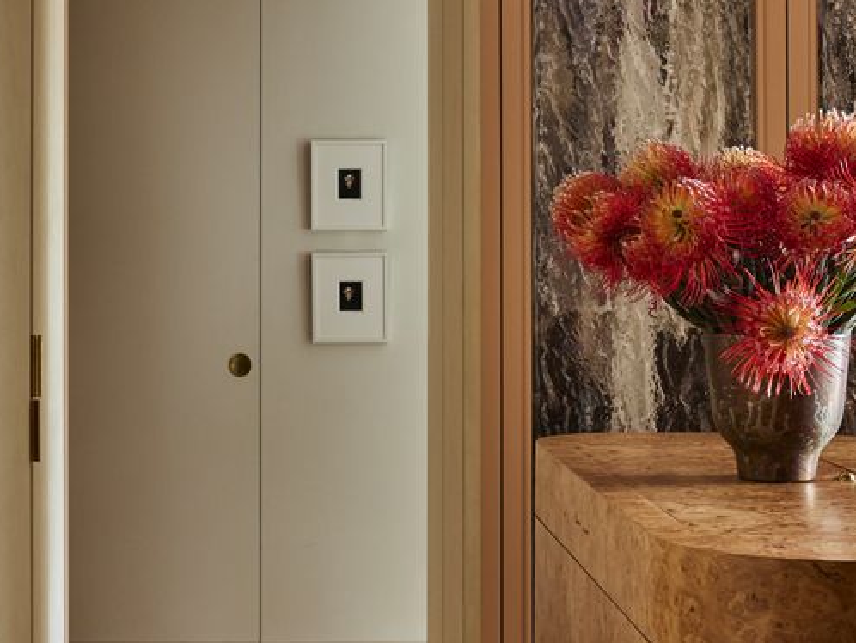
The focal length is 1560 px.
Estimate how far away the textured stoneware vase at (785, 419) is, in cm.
181.8
